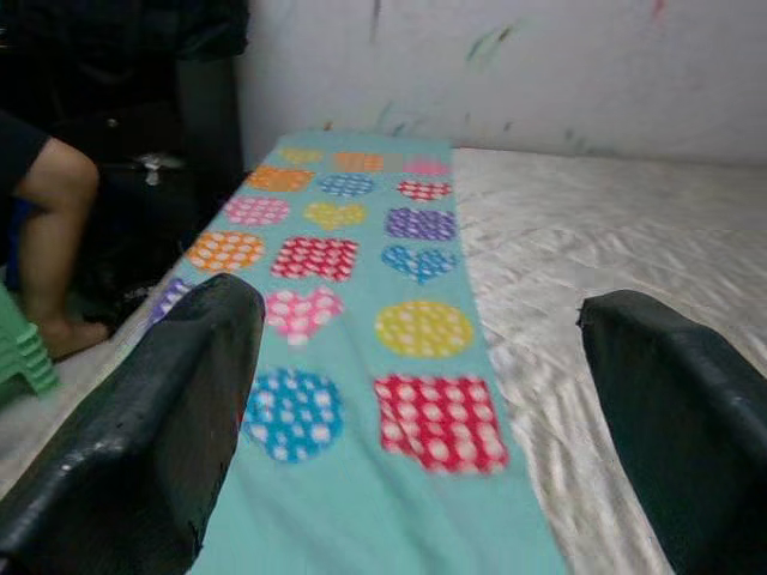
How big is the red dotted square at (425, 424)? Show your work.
Real size ≈ 12.3 cm
Opposite edges: (381, 424), (497, 424)
Apparent size = 497 − 381 = 116 px
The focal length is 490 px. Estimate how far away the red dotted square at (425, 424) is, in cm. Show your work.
Depth = focal length × real size ÷ apparent size = 490 × 12.3 ÷ 116 = 52.0 cm
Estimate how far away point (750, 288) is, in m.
0.794
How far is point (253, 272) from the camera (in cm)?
75.1
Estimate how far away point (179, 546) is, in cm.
6.7
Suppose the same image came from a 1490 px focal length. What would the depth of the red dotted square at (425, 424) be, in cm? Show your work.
Depth = focal length × real size ÷ apparent size = 1490 × 12.3 ÷ 116 = 158.0 cm
